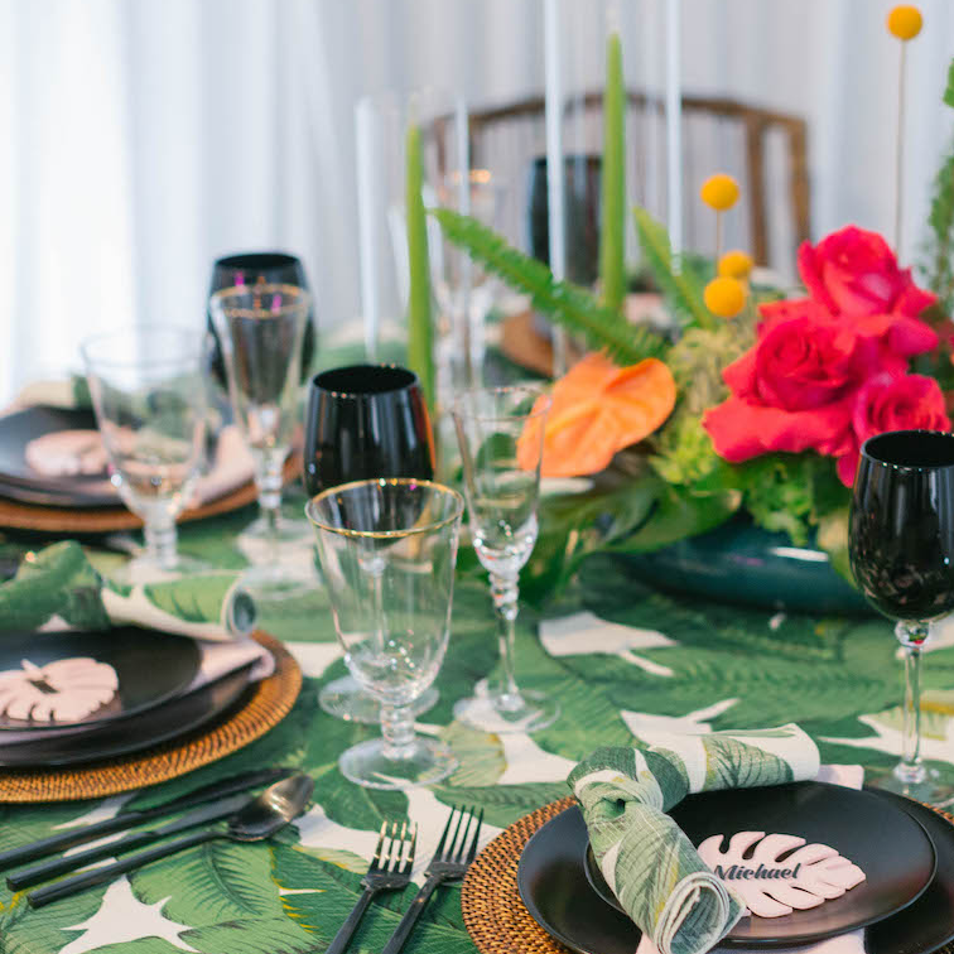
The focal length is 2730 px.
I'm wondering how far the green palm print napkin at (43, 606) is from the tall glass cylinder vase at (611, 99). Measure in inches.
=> 26.4 in.
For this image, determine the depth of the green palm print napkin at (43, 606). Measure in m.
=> 1.931 m.
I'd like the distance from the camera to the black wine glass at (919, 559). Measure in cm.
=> 169.7 cm.
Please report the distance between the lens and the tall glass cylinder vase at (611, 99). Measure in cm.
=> 229.6 cm.
